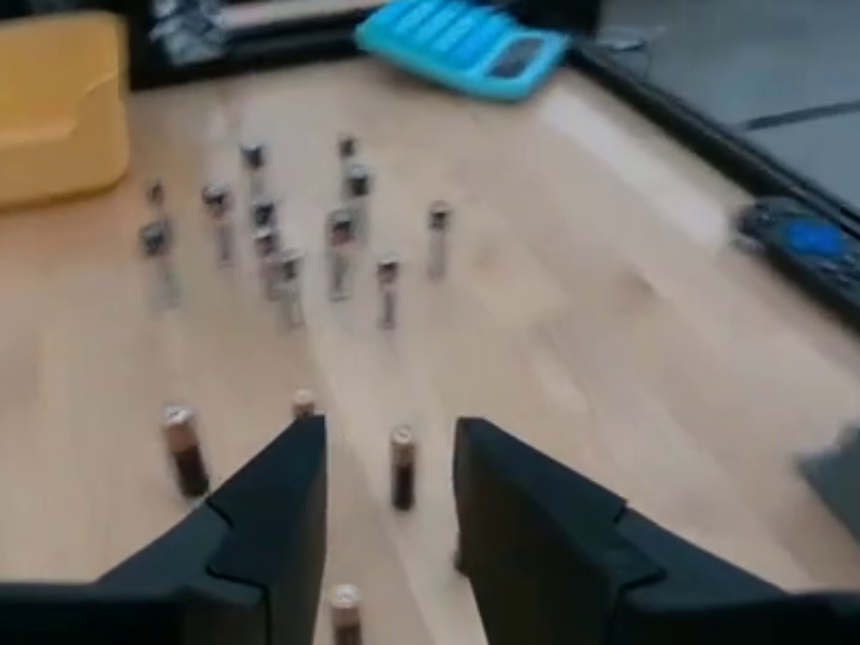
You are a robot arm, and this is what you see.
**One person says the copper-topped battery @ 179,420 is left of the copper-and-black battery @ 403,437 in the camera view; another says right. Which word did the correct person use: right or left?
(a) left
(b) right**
(a)

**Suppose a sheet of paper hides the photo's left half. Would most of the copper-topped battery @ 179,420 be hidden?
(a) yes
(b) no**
(a)

